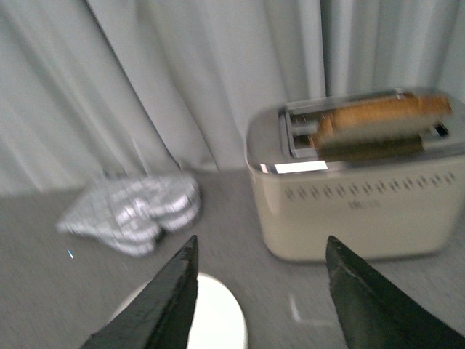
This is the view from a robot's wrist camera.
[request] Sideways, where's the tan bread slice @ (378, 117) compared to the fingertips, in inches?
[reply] 4.6 to the right
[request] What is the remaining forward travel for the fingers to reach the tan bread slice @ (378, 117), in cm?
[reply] 16.8
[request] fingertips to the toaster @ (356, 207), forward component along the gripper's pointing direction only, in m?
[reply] 0.181
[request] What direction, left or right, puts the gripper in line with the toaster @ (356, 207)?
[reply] right
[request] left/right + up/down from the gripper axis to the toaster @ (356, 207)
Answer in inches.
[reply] 5.0 to the right; 4.6 down
